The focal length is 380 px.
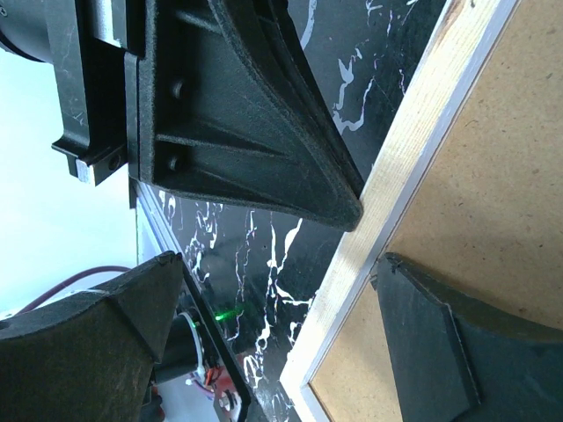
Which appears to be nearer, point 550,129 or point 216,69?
point 550,129

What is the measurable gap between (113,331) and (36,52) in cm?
9.8

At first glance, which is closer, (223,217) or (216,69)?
(216,69)

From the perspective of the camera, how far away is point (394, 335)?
0.121m

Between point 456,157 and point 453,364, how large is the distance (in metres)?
0.066

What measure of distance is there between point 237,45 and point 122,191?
564 mm

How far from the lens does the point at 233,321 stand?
34.1 centimetres

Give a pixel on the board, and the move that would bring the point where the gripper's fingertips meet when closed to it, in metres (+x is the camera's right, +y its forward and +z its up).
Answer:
(556, 176), offset (0.073, -0.055, 0.028)

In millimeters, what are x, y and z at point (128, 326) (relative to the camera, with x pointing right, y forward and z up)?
(-41, 103, -31)

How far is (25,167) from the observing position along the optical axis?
51.7cm

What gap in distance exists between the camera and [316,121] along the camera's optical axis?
0.441 feet

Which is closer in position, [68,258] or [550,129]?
[550,129]

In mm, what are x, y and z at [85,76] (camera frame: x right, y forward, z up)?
(-56, 111, 38)

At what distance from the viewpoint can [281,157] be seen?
0.134 m

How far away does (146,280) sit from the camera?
115mm

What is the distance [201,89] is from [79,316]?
0.261 ft

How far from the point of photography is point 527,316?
10.6 centimetres

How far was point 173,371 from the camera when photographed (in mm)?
388
